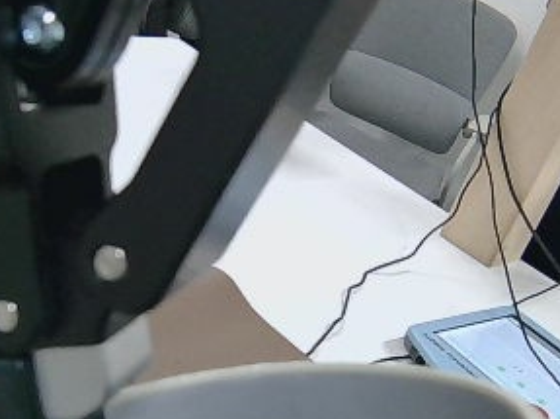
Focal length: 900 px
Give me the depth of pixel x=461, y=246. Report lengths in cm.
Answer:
133.8
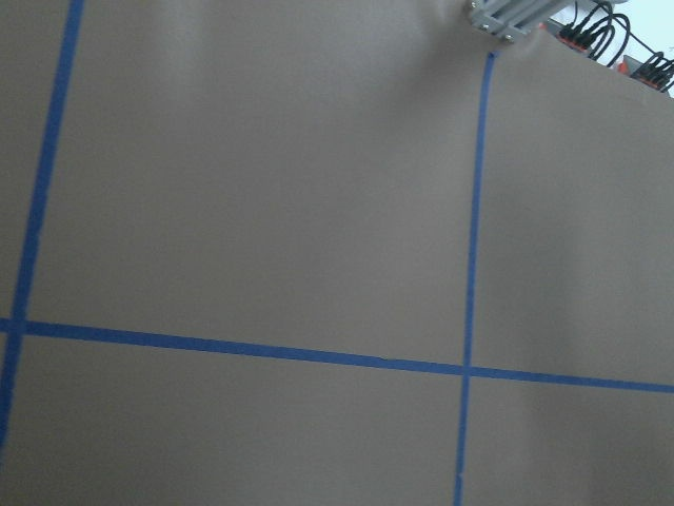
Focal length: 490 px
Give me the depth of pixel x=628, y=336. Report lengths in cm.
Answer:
60.9
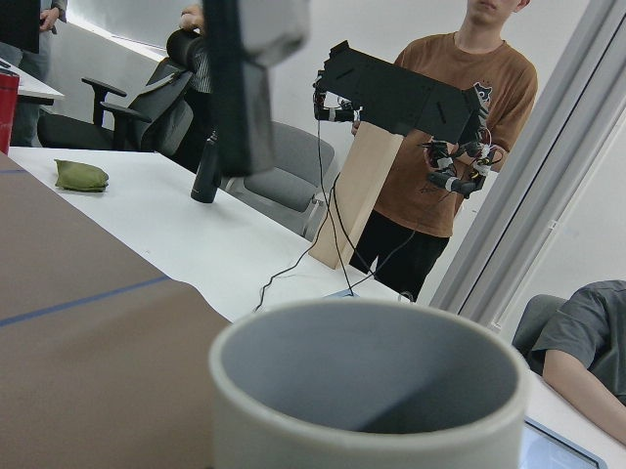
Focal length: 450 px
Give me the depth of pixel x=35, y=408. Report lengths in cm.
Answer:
41.7
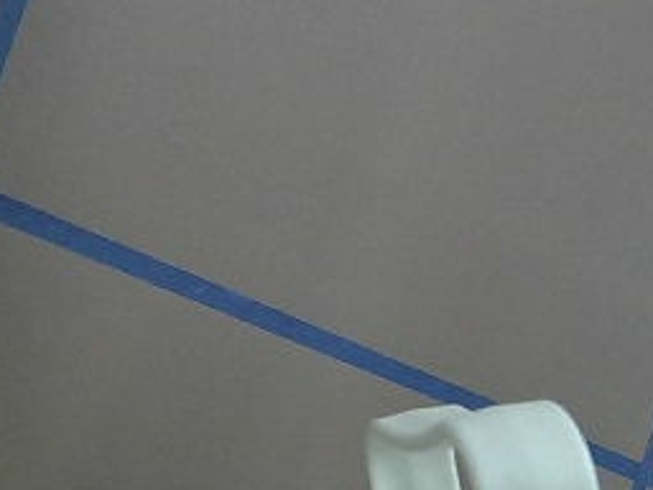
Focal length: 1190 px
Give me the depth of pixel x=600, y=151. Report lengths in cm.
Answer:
59.0
